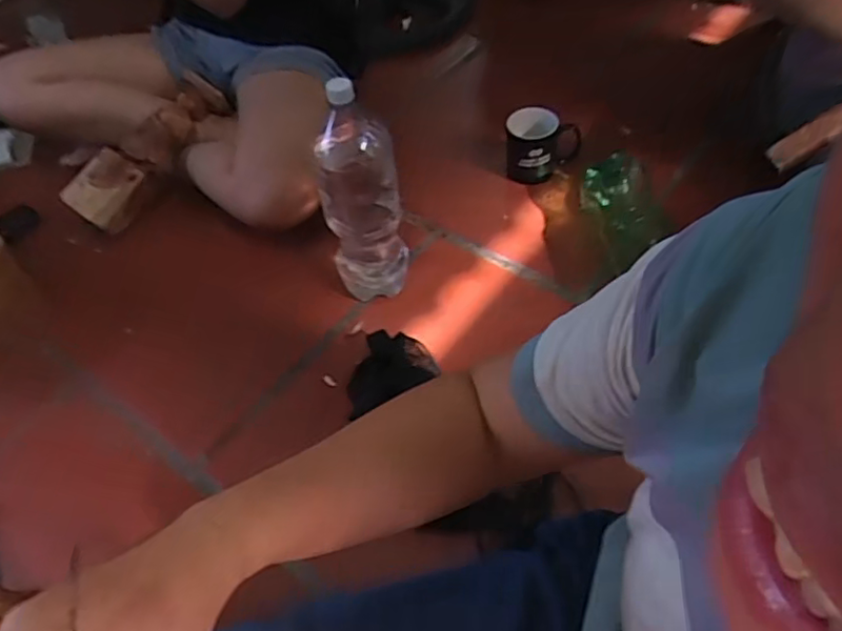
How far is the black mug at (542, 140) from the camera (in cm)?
109.5
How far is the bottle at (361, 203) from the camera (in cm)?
88.3
